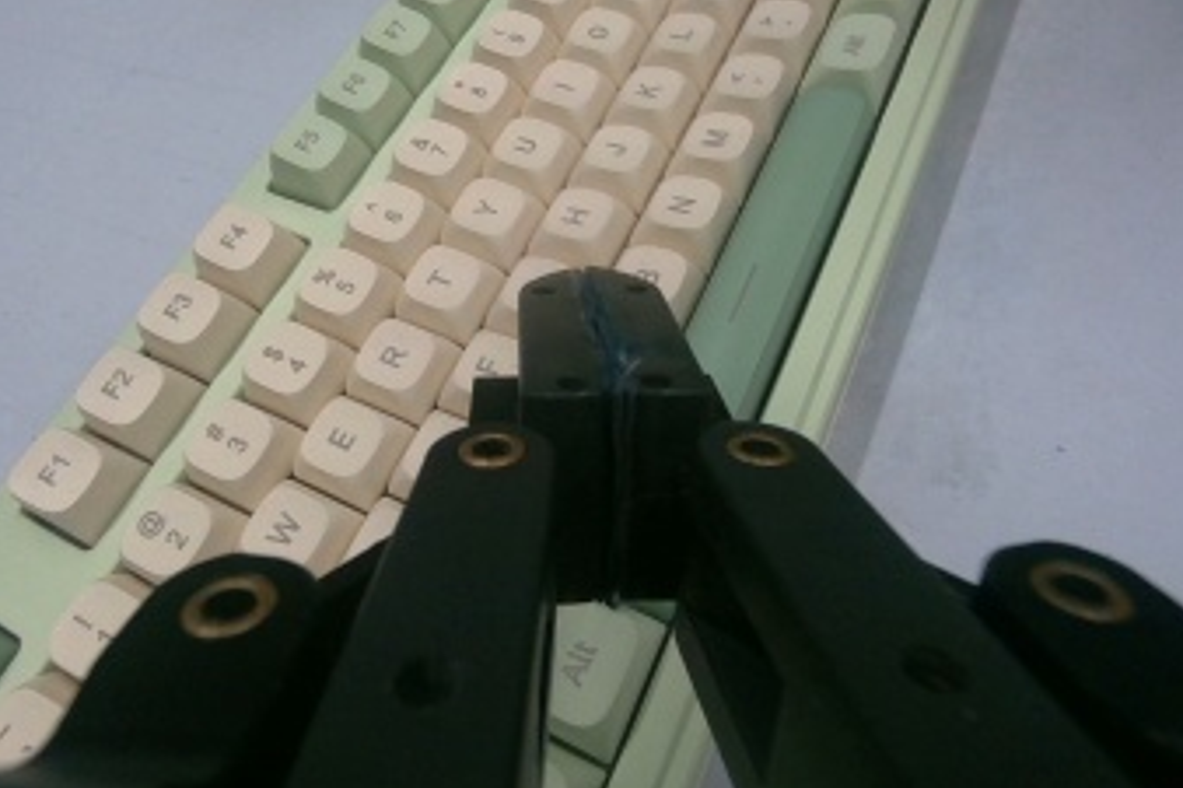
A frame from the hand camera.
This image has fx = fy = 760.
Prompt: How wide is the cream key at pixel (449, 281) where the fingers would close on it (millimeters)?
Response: Just about 17 mm.

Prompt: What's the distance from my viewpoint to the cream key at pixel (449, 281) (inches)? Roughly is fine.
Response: Somewhere near 6 in.

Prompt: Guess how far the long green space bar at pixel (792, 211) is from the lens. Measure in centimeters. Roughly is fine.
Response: The long green space bar at pixel (792, 211) sits about 15 cm away.

